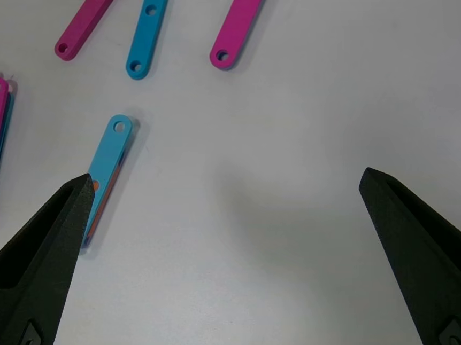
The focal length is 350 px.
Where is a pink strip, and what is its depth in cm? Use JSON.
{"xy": [220, 54], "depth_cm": 26.7}
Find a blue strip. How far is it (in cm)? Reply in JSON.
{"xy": [141, 51], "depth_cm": 28.1}
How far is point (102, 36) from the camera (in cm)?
30.1
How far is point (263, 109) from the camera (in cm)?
26.1
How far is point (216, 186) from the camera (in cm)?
26.0
